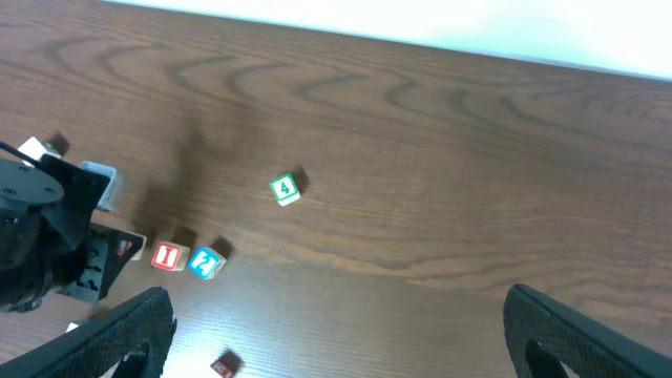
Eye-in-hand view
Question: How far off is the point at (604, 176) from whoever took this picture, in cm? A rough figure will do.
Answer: 47 cm

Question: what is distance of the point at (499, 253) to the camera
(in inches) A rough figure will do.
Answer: 18 in

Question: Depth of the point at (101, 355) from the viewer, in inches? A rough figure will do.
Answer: 3 in

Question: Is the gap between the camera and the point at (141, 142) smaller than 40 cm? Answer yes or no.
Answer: no

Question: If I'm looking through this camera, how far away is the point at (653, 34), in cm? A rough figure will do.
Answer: 46 cm

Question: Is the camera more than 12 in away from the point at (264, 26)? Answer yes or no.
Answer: yes

